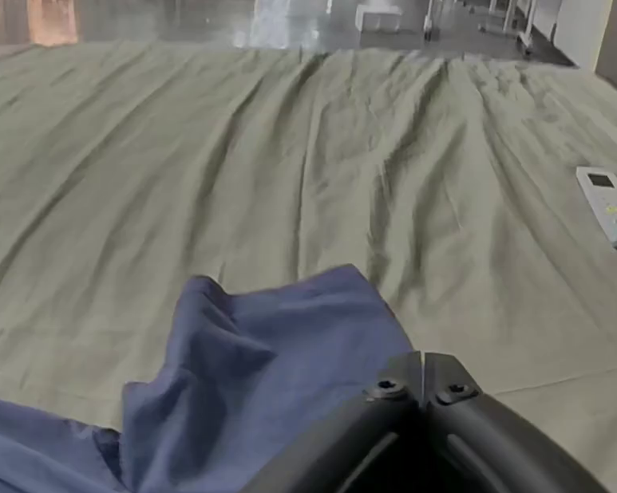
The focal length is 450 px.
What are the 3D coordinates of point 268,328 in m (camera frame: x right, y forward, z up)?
(-0.028, 0.304, -0.054)

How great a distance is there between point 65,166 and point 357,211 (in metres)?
0.335

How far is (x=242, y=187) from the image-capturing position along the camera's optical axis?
1.479ft

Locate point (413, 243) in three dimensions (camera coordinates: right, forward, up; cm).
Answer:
(8.8, 38.0, 0.2)

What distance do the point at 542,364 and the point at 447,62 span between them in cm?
70.6

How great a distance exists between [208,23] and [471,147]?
3144 mm

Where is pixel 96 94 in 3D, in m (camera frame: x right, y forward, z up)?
(-0.339, 0.641, 0.215)

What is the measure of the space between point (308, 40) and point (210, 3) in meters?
1.549

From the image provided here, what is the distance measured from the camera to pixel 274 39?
2.774 m

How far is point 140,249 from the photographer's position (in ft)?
1.239

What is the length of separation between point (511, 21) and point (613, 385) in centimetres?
405.5

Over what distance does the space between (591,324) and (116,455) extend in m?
0.341

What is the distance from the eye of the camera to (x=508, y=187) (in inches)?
17.72

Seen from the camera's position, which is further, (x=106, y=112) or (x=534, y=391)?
(x=106, y=112)

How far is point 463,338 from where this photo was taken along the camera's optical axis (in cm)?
30.5

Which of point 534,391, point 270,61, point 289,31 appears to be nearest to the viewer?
point 534,391

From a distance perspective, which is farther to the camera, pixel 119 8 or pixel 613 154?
pixel 119 8

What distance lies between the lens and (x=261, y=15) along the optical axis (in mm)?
3292

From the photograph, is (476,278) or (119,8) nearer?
(476,278)

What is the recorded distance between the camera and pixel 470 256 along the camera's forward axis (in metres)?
0.369

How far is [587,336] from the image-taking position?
294 mm

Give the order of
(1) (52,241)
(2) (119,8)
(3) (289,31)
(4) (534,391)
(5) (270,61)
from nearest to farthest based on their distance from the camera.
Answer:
1. (4) (534,391)
2. (1) (52,241)
3. (5) (270,61)
4. (3) (289,31)
5. (2) (119,8)

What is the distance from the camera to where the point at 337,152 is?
0.509m
